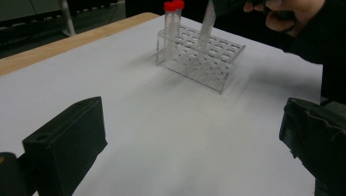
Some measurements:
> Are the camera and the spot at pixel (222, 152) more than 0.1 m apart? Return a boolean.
True
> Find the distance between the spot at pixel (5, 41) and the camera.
About 154.6 cm.
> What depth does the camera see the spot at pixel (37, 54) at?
About 42.6 cm.
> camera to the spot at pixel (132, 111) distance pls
About 29.8 cm.
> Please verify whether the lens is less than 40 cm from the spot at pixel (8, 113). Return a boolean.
True
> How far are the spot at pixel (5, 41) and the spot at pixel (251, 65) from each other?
About 196.3 cm.
